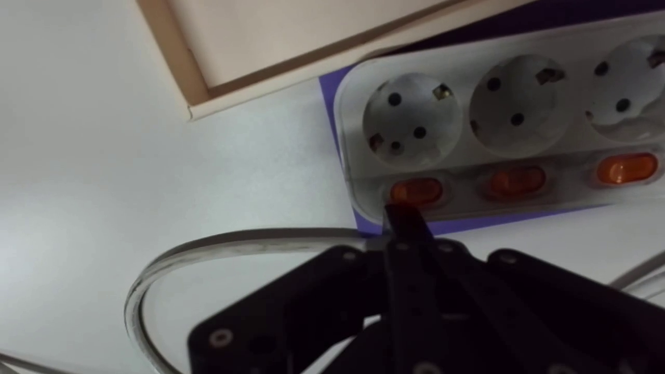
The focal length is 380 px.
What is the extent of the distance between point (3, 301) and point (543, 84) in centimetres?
34.9

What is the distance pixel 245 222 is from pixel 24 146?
0.437 feet

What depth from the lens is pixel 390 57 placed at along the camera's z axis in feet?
0.481

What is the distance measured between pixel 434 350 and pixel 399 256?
1.92 inches

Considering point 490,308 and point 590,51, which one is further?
point 590,51

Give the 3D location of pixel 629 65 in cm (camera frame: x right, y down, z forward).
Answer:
(11.8, -4.9, 15.3)

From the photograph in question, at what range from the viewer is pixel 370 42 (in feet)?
0.523

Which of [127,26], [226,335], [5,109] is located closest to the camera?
[226,335]

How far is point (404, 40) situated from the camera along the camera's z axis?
15.4cm

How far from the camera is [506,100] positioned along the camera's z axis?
16.4cm

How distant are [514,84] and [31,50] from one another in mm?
238

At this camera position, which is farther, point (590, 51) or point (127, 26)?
point (127, 26)

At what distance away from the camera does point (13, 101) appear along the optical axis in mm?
209

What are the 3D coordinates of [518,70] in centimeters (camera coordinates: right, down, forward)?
(7.6, -4.9, 15.8)

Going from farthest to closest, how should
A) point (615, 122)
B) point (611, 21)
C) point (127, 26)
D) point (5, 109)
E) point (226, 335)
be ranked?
1. point (5, 109)
2. point (127, 26)
3. point (615, 122)
4. point (611, 21)
5. point (226, 335)

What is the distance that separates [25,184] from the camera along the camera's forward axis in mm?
227

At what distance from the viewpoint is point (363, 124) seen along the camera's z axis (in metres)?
0.159

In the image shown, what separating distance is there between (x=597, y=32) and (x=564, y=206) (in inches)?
2.69

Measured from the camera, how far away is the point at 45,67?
0.201 metres

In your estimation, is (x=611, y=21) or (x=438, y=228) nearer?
(x=611, y=21)

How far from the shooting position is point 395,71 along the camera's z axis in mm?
148

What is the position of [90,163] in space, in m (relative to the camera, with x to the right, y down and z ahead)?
(-0.140, -0.014, 0.219)

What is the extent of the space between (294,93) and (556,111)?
11.9cm
